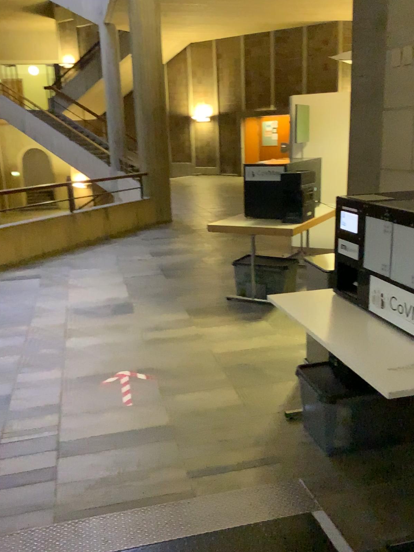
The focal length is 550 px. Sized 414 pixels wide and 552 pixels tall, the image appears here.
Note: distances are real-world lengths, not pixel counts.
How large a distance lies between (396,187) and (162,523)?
2667 millimetres

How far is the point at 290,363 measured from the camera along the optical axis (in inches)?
150

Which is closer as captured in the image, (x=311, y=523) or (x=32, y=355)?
(x=311, y=523)

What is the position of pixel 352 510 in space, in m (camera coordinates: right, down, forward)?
(0.61, 0.98, 2.27)

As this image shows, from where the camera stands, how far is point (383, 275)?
2.37m

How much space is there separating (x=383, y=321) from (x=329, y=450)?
752 mm

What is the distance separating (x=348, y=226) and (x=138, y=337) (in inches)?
85.3

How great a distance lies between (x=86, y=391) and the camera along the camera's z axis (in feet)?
11.4

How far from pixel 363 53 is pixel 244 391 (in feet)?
7.93

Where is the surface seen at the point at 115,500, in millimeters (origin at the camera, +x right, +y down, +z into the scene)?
(-403, 985, 2415)

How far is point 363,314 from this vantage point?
8.34ft

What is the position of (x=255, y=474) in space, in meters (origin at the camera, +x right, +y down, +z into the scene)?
(0.22, 0.93, 2.56)

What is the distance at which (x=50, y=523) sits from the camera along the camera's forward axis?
228 centimetres

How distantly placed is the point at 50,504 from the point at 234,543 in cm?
85

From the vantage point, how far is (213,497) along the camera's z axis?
2.40 meters

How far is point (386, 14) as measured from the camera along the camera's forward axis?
12.0 feet

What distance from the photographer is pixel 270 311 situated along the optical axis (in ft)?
15.5

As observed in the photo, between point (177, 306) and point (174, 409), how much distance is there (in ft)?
5.98

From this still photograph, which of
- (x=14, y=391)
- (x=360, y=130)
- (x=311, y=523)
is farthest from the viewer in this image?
(x=360, y=130)

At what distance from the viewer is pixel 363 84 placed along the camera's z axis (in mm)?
3787

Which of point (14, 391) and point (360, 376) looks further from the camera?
point (14, 391)

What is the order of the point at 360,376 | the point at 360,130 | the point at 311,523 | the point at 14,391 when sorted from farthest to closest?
the point at 360,130 → the point at 14,391 → the point at 311,523 → the point at 360,376
